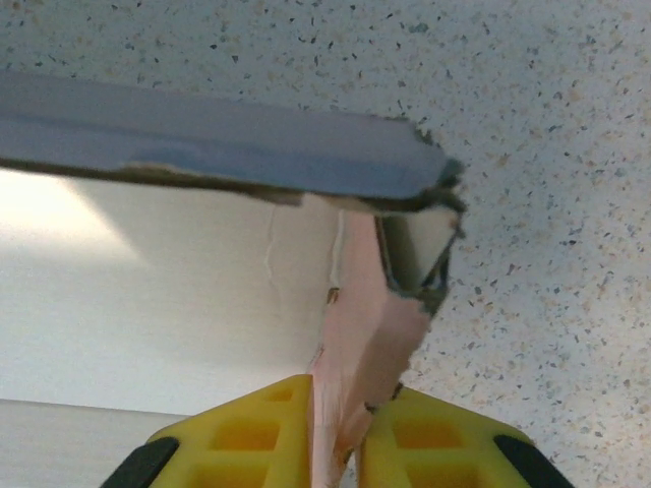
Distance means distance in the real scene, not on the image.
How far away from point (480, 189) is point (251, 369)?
0.11m

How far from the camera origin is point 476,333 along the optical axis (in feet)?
0.52

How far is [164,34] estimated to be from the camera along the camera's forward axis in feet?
0.46

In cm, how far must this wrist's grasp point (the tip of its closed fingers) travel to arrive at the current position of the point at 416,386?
7.6

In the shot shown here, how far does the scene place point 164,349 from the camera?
144mm

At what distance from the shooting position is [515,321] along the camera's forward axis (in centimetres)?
15.9

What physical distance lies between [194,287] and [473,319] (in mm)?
107

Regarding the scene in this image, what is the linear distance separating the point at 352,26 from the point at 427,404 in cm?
13.2

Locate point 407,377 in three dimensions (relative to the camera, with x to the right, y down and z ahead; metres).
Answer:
(0.032, 0.051, 0.157)

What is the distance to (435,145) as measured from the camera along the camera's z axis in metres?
0.15

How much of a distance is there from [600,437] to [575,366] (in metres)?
0.03

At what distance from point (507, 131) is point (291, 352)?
0.12 metres

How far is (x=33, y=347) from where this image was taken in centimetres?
14.2

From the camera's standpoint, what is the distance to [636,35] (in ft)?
0.51

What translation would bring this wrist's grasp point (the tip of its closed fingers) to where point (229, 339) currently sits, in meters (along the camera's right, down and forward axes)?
(-0.037, -0.001, 0.053)

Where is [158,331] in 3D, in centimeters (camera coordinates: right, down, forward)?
(-6.1, 3.0, 14.3)

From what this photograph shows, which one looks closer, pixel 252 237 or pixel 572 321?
pixel 252 237

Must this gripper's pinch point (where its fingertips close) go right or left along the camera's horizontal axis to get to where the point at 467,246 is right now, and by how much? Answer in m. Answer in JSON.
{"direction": "right", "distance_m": 0.053}

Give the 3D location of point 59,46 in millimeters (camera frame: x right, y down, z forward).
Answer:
(-94, -71, 138)

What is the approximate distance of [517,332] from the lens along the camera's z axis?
0.16 metres

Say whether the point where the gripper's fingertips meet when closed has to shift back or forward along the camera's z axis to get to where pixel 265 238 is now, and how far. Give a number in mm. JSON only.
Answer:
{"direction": "forward", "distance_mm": 48}

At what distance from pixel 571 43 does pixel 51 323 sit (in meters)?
0.22

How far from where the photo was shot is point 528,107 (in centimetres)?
15.3
